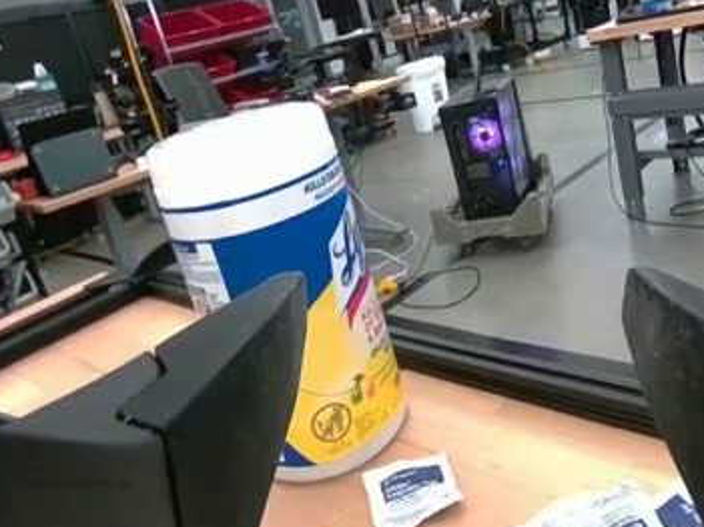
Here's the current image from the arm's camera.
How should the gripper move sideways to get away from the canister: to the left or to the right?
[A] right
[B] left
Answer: A
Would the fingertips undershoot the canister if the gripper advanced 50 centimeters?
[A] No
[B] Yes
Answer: A
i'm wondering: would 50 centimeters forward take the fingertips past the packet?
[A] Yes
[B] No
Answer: A
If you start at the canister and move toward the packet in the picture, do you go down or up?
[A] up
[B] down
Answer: B
